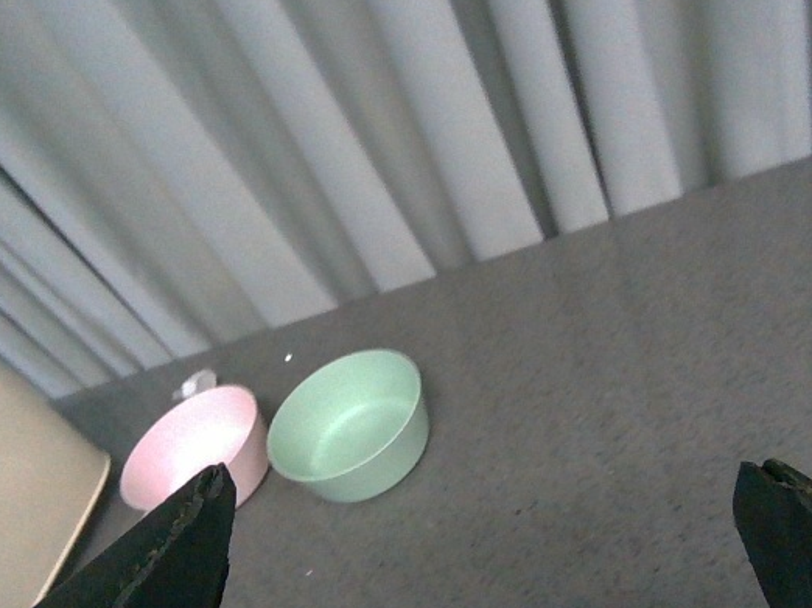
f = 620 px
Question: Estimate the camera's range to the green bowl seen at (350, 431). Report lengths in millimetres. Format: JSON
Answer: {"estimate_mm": 479}

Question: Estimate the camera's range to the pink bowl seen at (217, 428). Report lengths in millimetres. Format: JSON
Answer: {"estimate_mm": 522}

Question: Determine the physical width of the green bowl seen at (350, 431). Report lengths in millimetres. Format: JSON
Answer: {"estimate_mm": 116}

